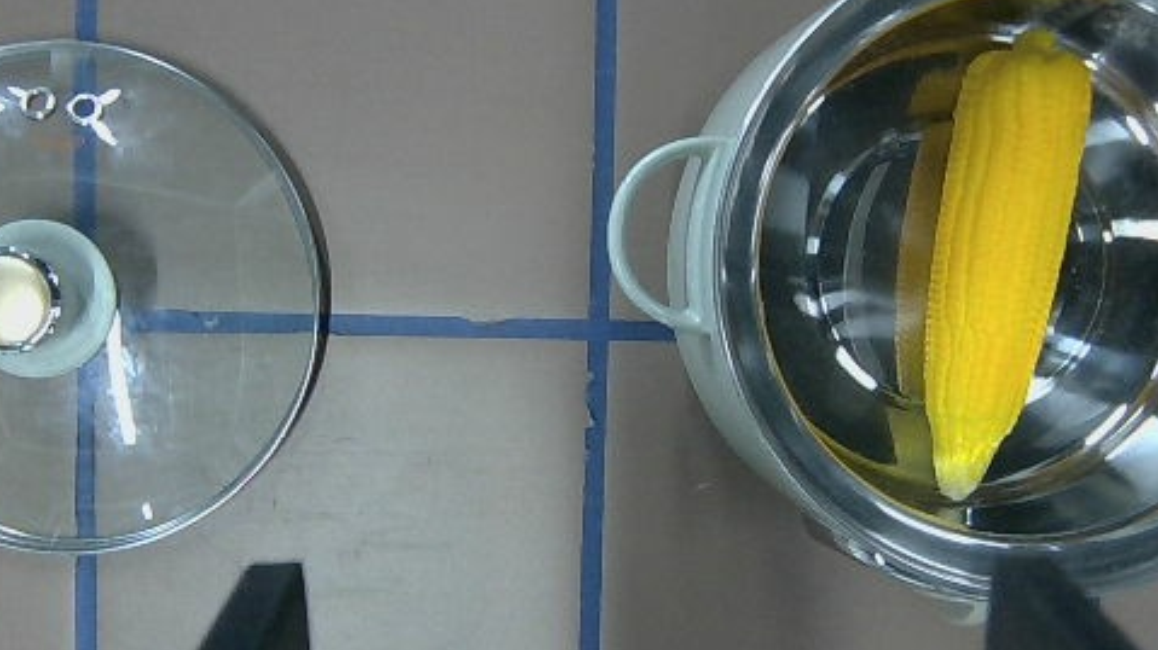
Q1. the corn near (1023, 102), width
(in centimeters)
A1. 4.7

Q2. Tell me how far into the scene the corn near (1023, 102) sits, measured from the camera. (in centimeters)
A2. 43.5

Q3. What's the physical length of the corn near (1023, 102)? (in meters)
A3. 0.186

